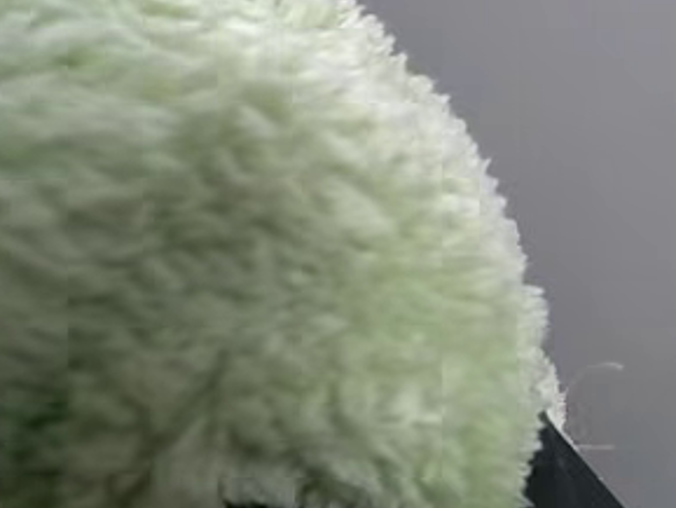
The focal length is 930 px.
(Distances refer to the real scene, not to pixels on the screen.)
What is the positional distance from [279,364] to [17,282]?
18mm

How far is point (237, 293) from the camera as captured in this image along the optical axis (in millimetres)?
63

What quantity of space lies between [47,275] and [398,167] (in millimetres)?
25

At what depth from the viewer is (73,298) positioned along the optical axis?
0.195 ft

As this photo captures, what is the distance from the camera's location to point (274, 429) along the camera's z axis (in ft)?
0.200

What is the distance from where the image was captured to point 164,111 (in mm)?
61

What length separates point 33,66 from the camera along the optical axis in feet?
0.196

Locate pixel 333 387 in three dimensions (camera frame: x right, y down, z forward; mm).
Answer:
(0, 9, 61)

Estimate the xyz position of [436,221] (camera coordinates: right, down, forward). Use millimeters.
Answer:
(7, -2, 65)

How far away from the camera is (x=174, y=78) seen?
6.1cm

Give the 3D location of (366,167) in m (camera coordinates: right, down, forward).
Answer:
(0.002, -0.006, 0.063)

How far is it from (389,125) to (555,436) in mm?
28

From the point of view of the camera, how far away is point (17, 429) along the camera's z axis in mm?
63

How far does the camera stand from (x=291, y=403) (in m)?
0.061

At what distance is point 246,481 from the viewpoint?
62 millimetres

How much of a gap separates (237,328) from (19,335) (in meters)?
0.014

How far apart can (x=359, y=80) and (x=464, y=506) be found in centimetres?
3.1
